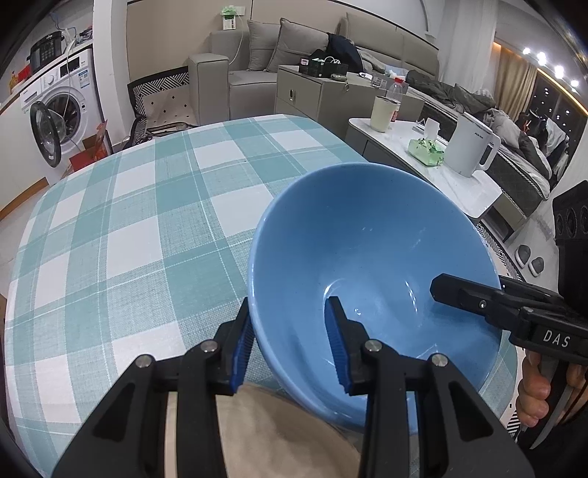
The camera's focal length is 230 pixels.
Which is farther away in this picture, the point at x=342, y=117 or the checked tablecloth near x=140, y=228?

the point at x=342, y=117

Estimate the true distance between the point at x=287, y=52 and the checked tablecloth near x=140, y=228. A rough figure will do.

~166 cm

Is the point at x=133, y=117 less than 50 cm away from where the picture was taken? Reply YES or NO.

NO

